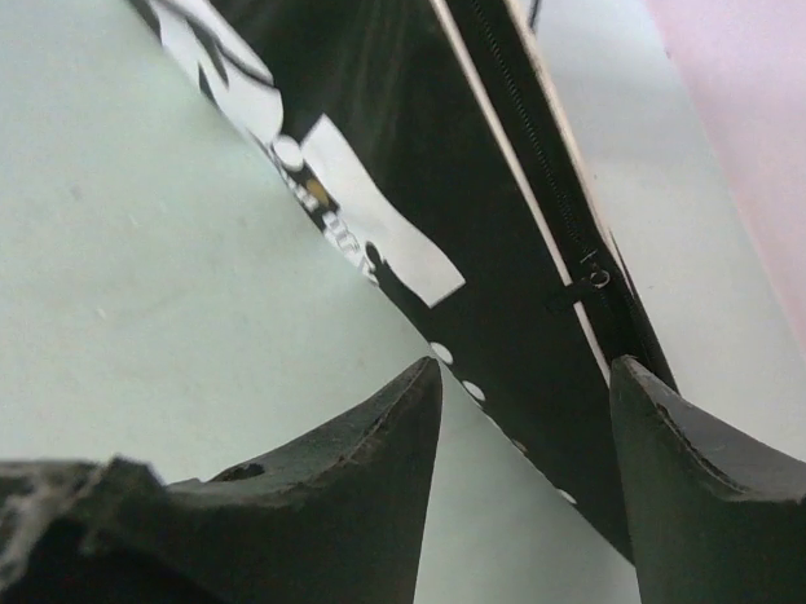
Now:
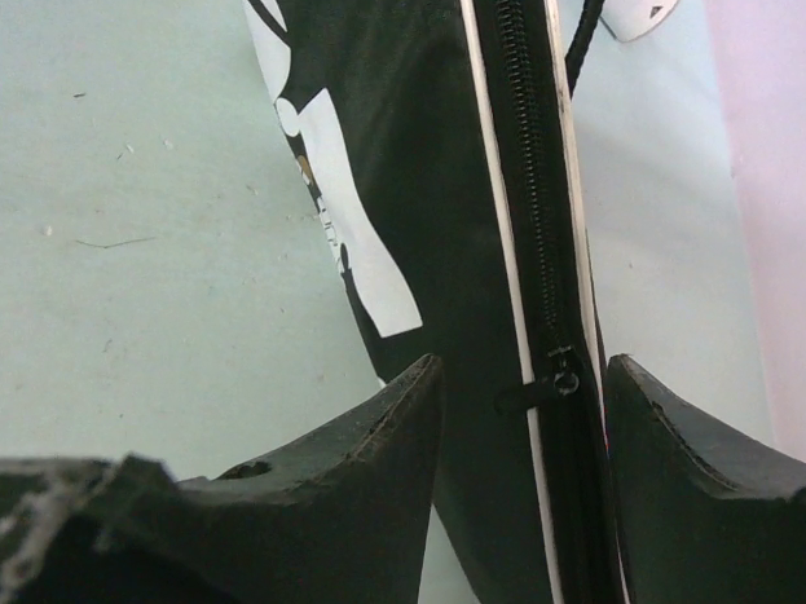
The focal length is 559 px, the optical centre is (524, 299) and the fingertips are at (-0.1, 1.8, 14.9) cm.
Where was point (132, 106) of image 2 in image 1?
[121, 186]
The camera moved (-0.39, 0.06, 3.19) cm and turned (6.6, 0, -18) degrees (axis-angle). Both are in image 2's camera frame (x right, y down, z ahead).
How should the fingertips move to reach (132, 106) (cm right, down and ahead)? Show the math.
Same point in image 1: (121, 186)
Lens distortion: small
With the camera's turn undone = (121, 186) rotated by (-6.6, 0, 18) degrees = (176, 136)
Shift in x = 176 - 132 = 44 px
Pixels from centre = 176 - 524 = -348 px
Depth = (focal length * move right - pixels from centre * move ahead) / shift = (559 * (-0.39) - (-348) * 3.19) / 44 = (-218.01 - (-1110.12)) / 44 = 892.11 / 44 = 20.3 cm
Right of the camera ≈ -14.5 cm
Down from the camera ≈ -7.1 cm
From the fingertips = (right, down, depth) - fingertips = (-14.5, -7.1, 20.3) - (-0.1, 1.8, 14.9) = (-14.4, -8.9, 5.4) cm
Between the fingers? no
